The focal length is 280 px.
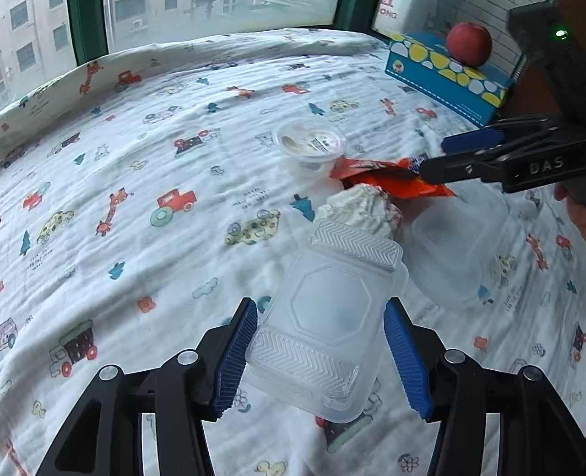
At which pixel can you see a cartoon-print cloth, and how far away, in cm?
[136, 159], 25.8 cm

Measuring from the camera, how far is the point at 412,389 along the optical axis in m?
0.07

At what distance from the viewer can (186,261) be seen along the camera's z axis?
0.661 feet

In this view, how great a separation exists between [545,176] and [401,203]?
0.493 ft

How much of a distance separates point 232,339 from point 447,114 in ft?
1.54

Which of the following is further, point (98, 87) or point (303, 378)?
point (98, 87)

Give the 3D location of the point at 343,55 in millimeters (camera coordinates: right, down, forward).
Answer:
(96, -374, 484)

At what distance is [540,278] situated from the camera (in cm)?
21.4

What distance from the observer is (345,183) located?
23.5 cm

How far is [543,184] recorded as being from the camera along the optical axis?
108mm

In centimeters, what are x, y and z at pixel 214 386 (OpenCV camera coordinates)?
(-2.2, 3.9, 6.6)

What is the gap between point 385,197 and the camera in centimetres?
19.5

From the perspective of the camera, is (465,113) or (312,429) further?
(465,113)

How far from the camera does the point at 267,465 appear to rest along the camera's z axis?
0.417 feet

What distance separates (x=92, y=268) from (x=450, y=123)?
490 millimetres

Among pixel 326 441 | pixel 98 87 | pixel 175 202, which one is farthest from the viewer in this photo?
pixel 98 87

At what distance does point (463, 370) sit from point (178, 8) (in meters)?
0.58

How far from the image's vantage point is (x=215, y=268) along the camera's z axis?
20.0 centimetres
